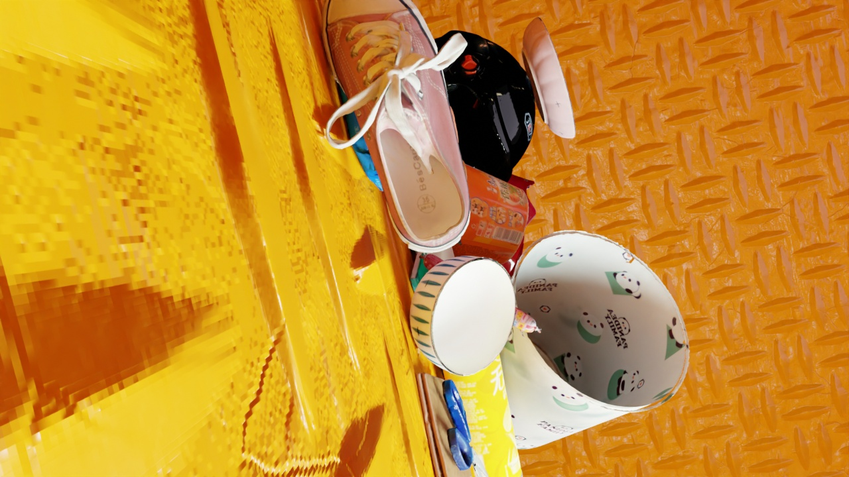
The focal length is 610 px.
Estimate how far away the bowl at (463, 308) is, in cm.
60.9
